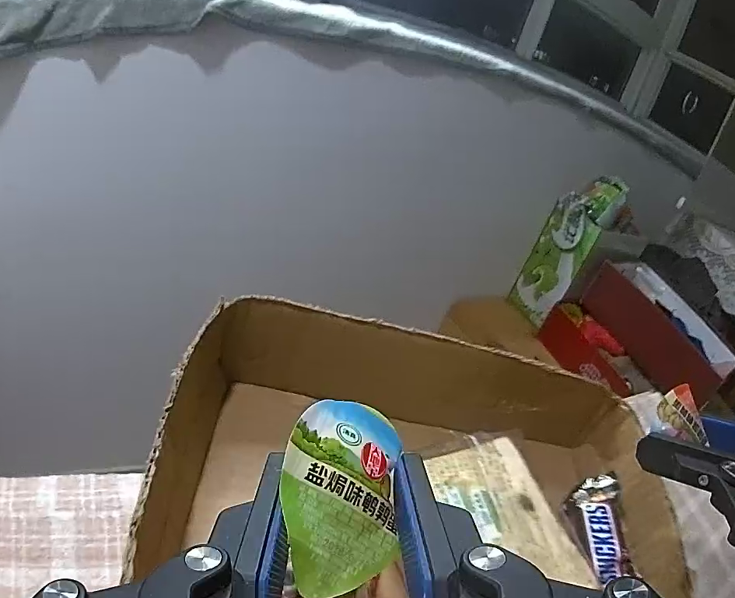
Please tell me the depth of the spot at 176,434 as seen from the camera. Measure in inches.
7.2 inches
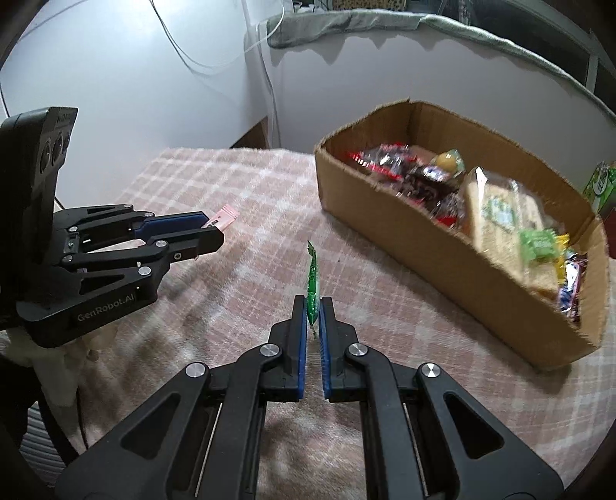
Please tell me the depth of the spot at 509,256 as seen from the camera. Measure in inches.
4.6 inches
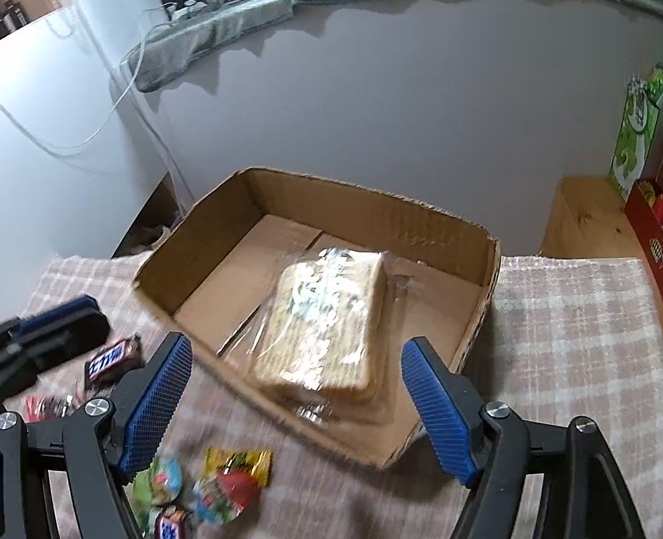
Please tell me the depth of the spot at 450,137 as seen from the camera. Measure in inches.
24.2 inches
